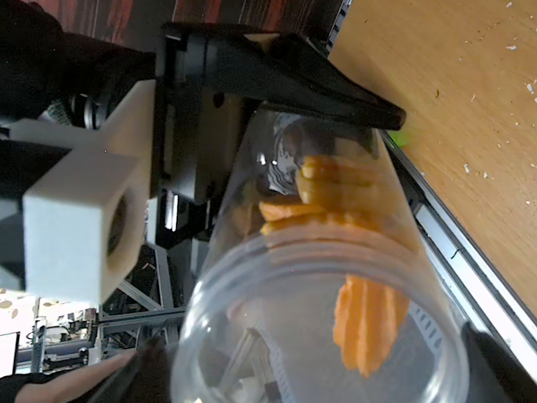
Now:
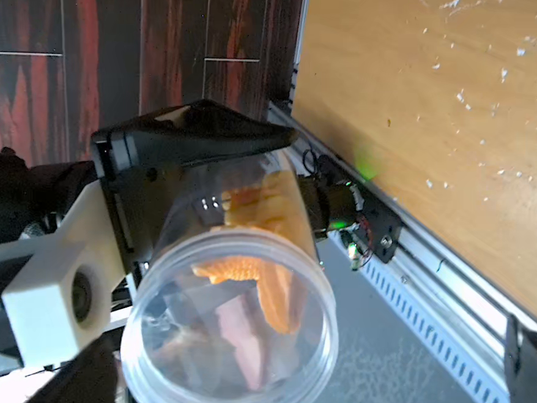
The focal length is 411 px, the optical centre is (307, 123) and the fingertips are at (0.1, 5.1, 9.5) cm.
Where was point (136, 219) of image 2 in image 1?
[186, 144]
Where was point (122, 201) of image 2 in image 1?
[175, 117]
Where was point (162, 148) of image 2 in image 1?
[244, 74]
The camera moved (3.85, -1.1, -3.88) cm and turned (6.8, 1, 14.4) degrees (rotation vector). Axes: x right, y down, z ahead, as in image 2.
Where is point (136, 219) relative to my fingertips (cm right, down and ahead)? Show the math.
Same point in image 1: (186, 144)
Lens distortion: small
Corrected for the turn = (186, 144) rotated by (-6.8, -1, -14.4) degrees = (191, 224)
Disparity in x = 191 - 136 = 55 px
Pixels from centre = 191 - 307 = -116 px
Depth = (focal length * move right - pixels from centre * move ahead) / disparity = (411 * 3.85 - (-116) * (-3.88)) / 55 = (1582.35 - 450.08) / 55 = 1132.27 / 55 = 20.6 cm
Right of the camera: about -8.5 cm
Down from the camera: about 4.5 cm
Offset = (right, down, depth) - fingertips = (-8.5, 4.5, 20.6) - (0.1, 5.1, 9.5) = (-8.6, -0.6, 11.1) cm
Between the fingers? no
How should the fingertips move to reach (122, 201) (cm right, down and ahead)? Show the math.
Same point in image 1: (175, 117)
Lens distortion: small
Corrected for the turn = (175, 117) rotated by (-6.8, -1, -14.4) degrees = (175, 200)
Disparity in x = 175 - 122 = 53 px
Pixels from centre = 175 - 307 = -132 px
Depth = (focal length * move right - pixels from centre * move ahead) / disparity = (411 * 3.85 - (-132) * (-3.88)) / 53 = (1582.35 - 512.16) / 53 = 1070.19 / 53 = 20.2 cm
Right of the camera: about -9.1 cm
Down from the camera: about 3.6 cm
Offset = (right, down, depth) - fingertips = (-9.1, 3.6, 20.2) - (0.1, 5.1, 9.5) = (-9.2, -1.5, 10.7) cm
Between the fingers? no
